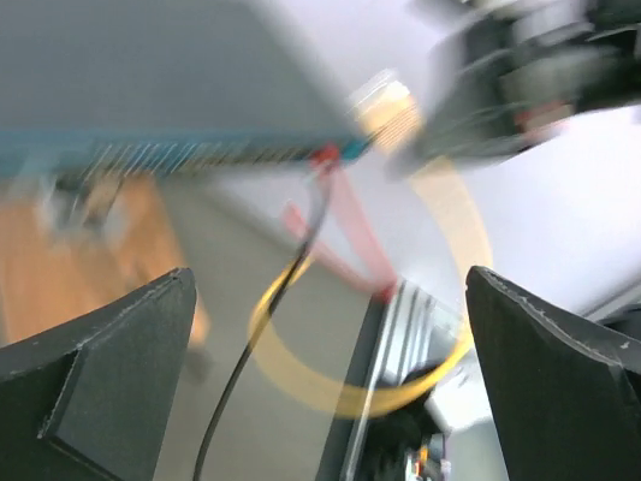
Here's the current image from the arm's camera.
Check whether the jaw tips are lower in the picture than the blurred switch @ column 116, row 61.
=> Yes.
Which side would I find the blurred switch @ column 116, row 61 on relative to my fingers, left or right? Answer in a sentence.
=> Relative to the end effector, the blurred switch @ column 116, row 61 falls on the left.
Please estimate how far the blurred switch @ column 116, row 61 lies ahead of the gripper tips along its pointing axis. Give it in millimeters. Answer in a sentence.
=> The fingertips would come level with the blurred switch @ column 116, row 61 after a forward move of 270 millimeters.
